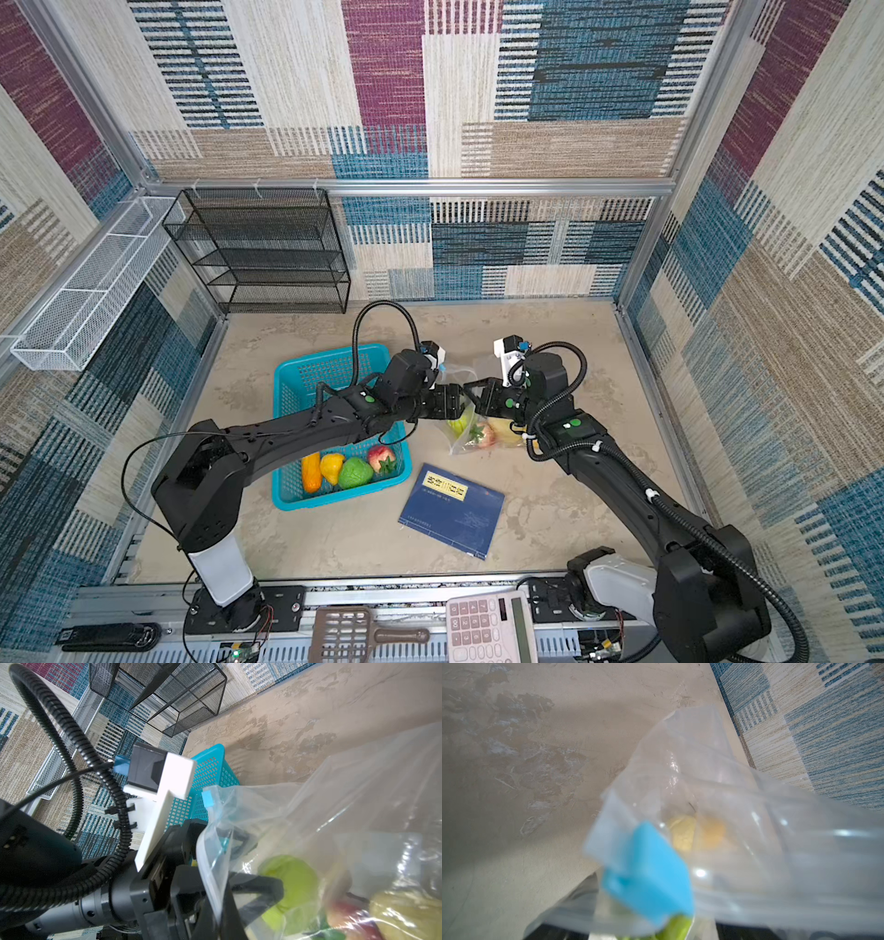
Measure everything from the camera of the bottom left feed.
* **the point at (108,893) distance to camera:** 12.0 cm.
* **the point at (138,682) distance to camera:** 61.0 cm.
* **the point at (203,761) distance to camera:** 38.5 cm.
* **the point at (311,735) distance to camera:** 30.9 cm.
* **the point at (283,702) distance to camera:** 38.9 cm.
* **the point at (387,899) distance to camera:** 16.1 cm.
